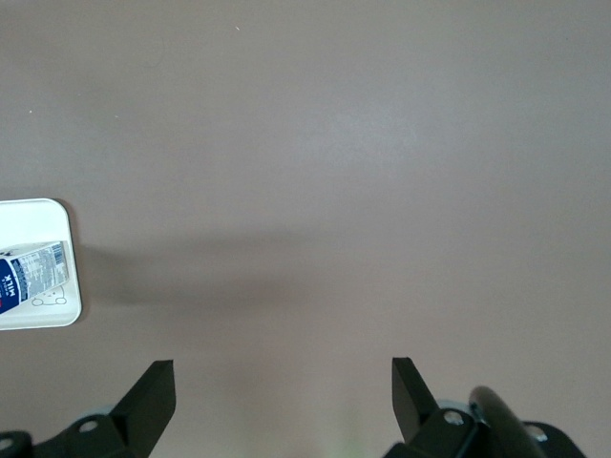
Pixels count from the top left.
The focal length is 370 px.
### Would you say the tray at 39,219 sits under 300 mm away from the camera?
Nope

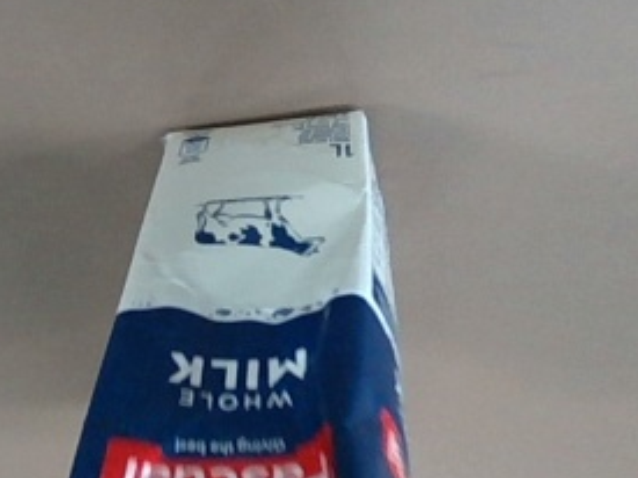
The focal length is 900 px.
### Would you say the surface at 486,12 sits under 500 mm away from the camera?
Yep

